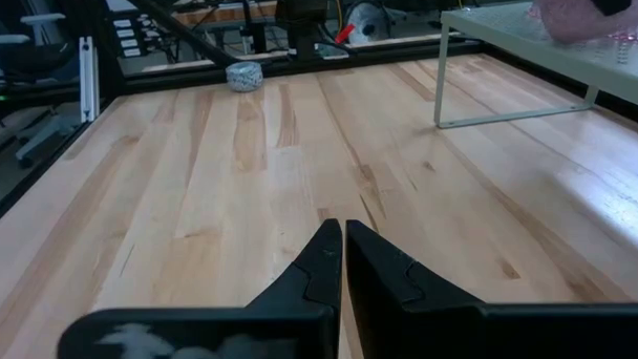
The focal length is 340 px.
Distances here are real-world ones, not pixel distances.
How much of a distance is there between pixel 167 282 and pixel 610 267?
328 mm

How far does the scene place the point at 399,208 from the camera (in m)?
0.314

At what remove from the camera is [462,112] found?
18.40 inches

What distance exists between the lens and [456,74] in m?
0.594

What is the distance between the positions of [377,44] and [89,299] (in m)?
0.669

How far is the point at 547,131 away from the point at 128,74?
2.335 feet

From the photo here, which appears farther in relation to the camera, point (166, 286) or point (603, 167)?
point (603, 167)

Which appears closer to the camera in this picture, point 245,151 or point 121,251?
point 121,251

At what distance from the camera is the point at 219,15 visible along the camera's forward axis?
1.480 metres

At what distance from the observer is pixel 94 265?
28.0 cm

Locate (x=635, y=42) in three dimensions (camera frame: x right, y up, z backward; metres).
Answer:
(0.206, 0.089, -0.222)

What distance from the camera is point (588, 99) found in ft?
1.500

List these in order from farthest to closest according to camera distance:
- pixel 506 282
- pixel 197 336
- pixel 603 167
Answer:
pixel 603 167 → pixel 506 282 → pixel 197 336

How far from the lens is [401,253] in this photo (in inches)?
3.21

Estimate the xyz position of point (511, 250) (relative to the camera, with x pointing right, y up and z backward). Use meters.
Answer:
(0.150, -0.055, -0.264)

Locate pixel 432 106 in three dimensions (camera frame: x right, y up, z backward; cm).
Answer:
(16.4, 10.5, -49.1)

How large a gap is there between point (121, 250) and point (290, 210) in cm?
15.1

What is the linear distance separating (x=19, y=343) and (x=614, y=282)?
0.408 metres

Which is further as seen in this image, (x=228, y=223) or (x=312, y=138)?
(x=312, y=138)

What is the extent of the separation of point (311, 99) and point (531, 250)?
0.381m

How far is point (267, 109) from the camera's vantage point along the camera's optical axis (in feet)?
1.714

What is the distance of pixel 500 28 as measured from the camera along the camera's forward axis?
28.9 cm

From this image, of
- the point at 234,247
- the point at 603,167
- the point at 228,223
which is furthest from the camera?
the point at 603,167
